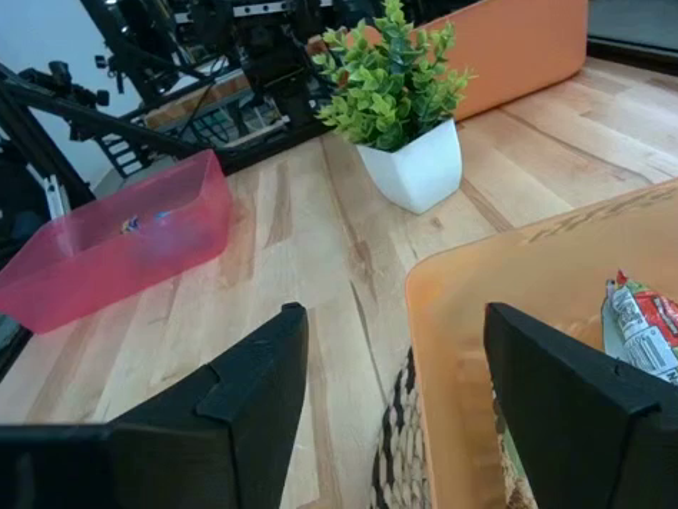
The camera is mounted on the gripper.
| fingertips → the white pot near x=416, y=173 | 11.4 inches. |
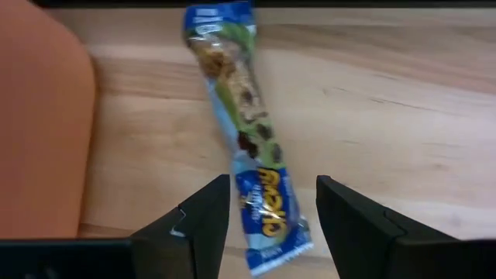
| fingertips → the blue-wrapped granola bar | 3.2 inches. |
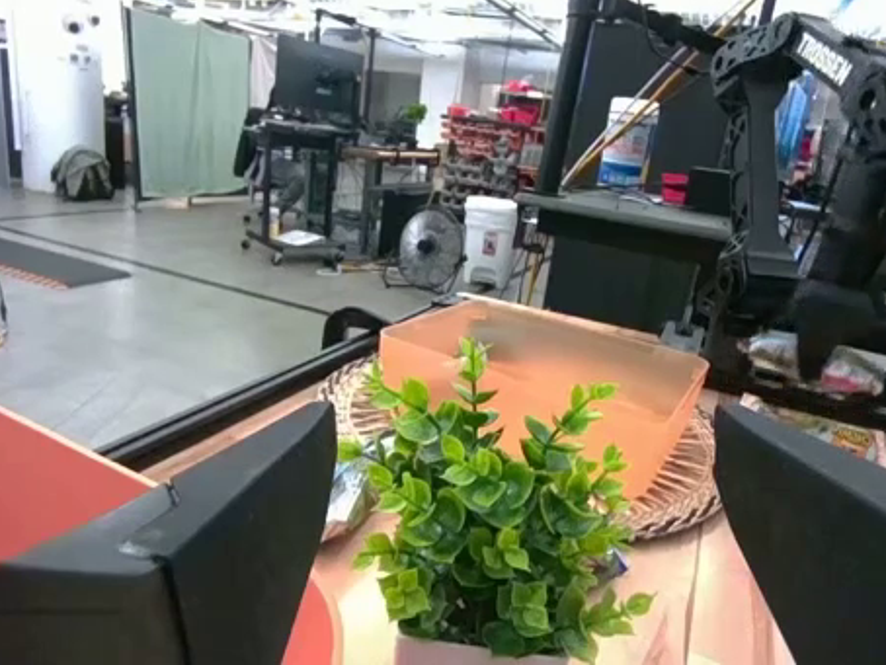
| fingertips → the plant near x=504, y=539 | 4.7 inches. |
